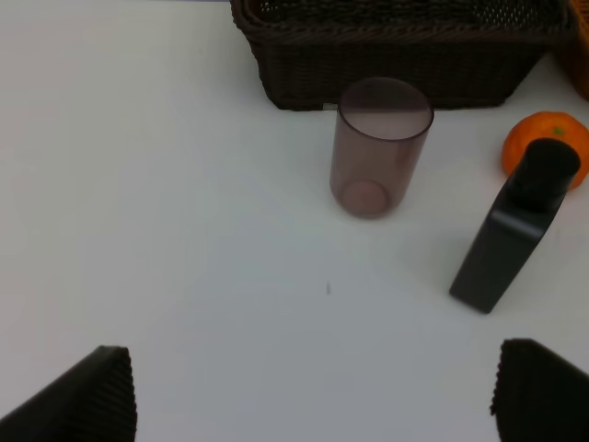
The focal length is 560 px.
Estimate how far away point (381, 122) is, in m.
0.408
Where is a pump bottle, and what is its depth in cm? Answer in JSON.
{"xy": [513, 241], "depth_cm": 34.3}
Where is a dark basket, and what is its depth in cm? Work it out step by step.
Location: (396, 51)
Endpoints: (254, 55), (542, 55)
Apparent size = 542 − 254 = 288 px
True size ≈ 24.2 cm
Depth = focal length × true size / apparent size = 560 × 24.2 / 288 = 47.1 cm
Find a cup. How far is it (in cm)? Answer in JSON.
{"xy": [380, 147], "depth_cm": 38.5}
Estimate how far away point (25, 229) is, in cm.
43.1
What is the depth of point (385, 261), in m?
0.437
